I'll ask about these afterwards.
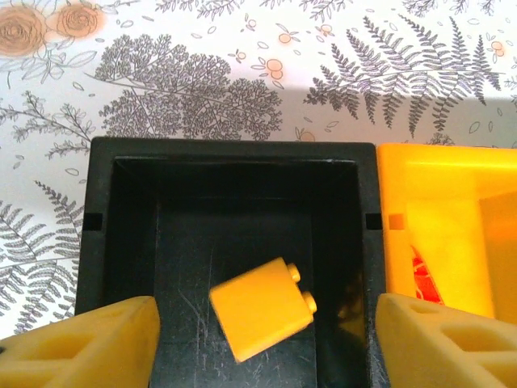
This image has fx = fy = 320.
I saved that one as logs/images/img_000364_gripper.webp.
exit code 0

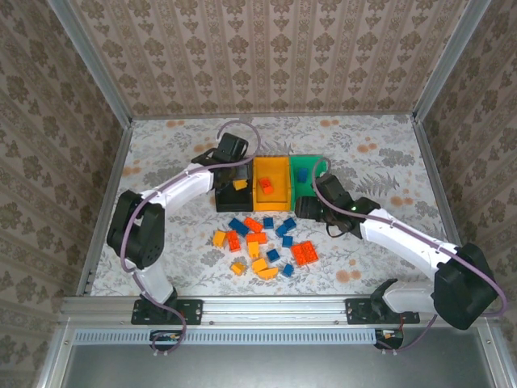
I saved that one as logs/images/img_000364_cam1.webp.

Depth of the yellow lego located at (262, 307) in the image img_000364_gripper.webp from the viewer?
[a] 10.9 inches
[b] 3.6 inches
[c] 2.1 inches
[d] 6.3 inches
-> d
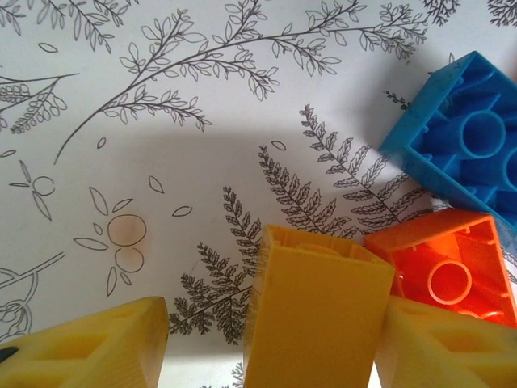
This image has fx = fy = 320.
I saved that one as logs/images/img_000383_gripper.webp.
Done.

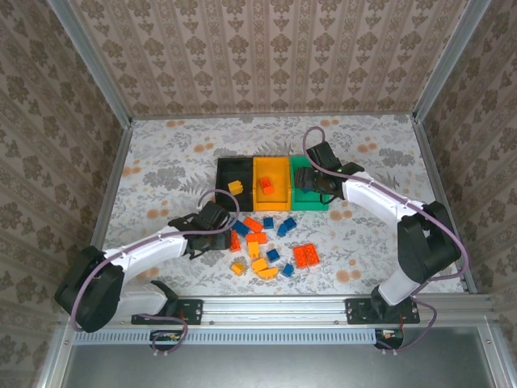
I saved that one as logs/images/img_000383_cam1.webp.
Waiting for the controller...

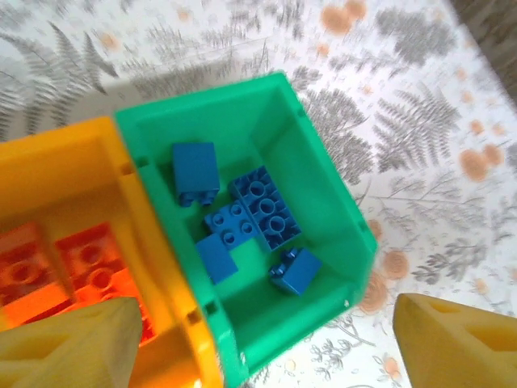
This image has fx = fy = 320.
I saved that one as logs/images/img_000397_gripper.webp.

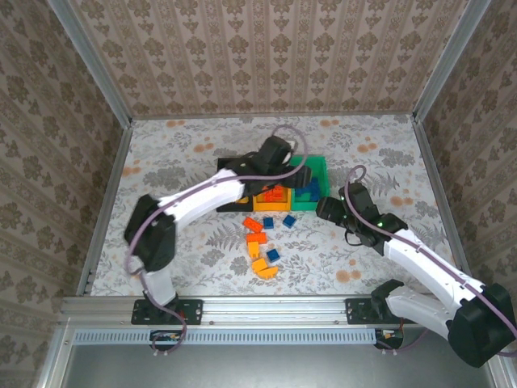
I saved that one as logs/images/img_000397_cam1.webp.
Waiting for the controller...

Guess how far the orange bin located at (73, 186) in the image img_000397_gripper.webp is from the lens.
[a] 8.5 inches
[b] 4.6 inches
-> a
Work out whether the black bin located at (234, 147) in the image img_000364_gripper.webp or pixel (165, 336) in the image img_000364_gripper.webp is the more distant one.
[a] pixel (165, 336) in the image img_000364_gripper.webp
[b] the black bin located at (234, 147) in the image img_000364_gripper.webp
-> a
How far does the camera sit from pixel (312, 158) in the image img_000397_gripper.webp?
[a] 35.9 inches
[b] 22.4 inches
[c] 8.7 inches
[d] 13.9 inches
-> c
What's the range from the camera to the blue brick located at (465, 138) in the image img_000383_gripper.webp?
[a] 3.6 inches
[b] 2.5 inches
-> a
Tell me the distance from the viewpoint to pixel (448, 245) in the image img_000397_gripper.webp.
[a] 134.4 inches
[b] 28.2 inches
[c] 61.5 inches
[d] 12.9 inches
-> d
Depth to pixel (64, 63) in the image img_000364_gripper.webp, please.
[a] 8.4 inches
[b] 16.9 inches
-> a
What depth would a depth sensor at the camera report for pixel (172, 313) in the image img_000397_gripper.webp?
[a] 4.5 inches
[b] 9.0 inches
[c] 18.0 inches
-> b
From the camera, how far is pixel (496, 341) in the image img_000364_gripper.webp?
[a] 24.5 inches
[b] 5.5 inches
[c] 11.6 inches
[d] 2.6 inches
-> d
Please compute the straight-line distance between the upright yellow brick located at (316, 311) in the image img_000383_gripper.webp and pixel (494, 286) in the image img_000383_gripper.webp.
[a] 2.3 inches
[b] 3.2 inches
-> a
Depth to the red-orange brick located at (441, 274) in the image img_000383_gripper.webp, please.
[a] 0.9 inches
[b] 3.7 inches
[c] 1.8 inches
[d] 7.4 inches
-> b
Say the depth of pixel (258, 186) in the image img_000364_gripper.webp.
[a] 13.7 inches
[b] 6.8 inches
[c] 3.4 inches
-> b
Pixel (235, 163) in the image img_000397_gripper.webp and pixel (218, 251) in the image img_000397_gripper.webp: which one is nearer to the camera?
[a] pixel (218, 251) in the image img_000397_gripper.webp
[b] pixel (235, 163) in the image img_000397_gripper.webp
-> a
